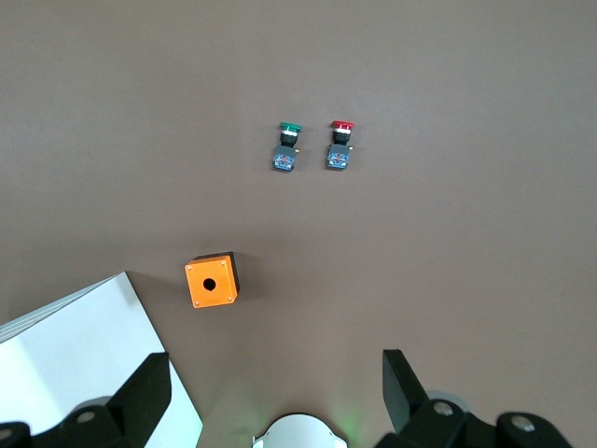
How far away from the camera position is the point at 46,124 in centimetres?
63.7

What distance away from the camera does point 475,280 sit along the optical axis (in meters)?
0.667

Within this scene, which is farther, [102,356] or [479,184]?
[479,184]

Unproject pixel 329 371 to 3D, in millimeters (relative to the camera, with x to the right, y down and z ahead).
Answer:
(57, 285, 705)

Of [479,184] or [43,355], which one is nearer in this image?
[43,355]

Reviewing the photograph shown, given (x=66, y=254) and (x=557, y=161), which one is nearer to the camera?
(x=557, y=161)

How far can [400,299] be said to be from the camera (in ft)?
2.219

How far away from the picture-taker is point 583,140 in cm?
61.9

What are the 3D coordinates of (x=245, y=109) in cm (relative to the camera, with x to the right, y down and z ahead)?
(-9.5, -20.1, 62.5)

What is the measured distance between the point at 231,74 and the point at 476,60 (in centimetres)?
41.4

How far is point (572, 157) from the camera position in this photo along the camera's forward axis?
2.048 feet

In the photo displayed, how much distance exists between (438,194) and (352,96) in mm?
230

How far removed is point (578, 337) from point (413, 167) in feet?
1.505

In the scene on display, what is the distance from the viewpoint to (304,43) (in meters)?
0.605

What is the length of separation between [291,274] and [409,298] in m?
0.226

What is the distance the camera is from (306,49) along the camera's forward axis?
0.606m

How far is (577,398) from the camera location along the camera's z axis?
2.302 feet
